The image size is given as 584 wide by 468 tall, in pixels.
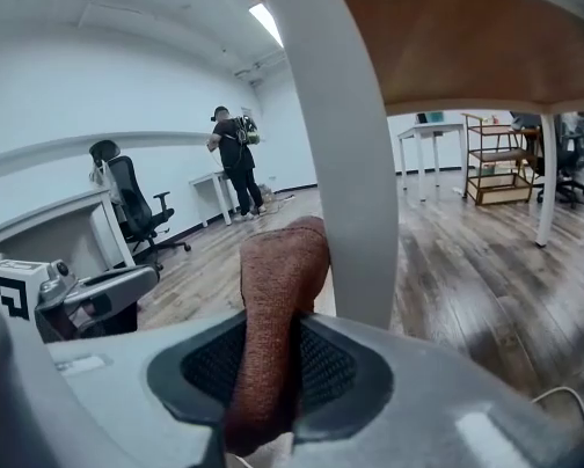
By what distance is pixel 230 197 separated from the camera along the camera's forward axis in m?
3.030

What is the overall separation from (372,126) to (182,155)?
9.231 feet

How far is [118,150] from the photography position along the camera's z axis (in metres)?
0.912

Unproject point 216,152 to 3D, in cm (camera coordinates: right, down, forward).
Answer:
(-131.0, -142.7, 267.2)

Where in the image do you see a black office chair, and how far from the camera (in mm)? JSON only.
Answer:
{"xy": [128, 205], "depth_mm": 1074}

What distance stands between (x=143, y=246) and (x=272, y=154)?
3.757 m

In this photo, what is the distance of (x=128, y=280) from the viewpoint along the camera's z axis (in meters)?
0.133

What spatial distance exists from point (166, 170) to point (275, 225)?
5.487 feet

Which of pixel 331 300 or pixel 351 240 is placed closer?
pixel 351 240

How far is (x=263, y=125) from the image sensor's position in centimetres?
400.3

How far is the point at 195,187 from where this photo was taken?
234.8 centimetres

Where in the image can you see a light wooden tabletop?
(458, 43)

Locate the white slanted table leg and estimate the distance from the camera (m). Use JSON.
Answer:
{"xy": [336, 136], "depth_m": 0.093}

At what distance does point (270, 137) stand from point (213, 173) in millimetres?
2763

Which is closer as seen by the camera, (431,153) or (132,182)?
(132,182)

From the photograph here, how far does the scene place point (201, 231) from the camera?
7.574 feet

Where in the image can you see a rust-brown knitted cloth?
(278, 275)

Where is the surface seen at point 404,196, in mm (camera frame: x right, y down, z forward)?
(1336, -425, 1862)

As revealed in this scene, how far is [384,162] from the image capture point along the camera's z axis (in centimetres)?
9.5

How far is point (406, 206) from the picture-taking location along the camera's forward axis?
1.533m

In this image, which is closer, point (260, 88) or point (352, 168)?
point (352, 168)
